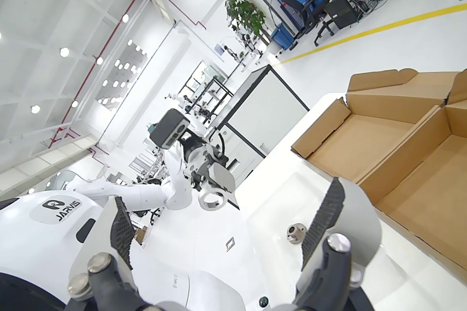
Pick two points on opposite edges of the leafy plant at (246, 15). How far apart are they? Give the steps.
Actual span ≈ 75.0 cm
Opposite edges: (226, 9), (264, 22)
Span in pixels = √((264 - 226)² + (22 - 9)²) = 40 px
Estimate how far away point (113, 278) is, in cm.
7.2
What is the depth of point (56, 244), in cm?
33.0
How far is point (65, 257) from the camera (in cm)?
32.8
